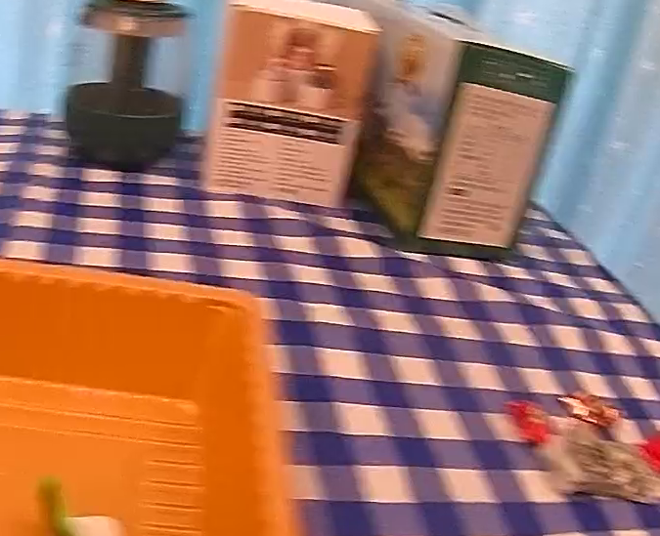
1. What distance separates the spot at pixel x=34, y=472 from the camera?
It's roughly 33.9 cm from the lens.
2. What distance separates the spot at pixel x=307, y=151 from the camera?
It's roughly 69.5 cm from the lens.
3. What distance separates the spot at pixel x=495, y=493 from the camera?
It's roughly 42.5 cm from the lens.
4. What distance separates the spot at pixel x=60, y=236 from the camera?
It's roughly 54.7 cm from the lens.
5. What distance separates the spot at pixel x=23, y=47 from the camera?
It's roughly 92.2 cm from the lens.
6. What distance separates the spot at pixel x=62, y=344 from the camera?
It's roughly 39.4 cm from the lens.
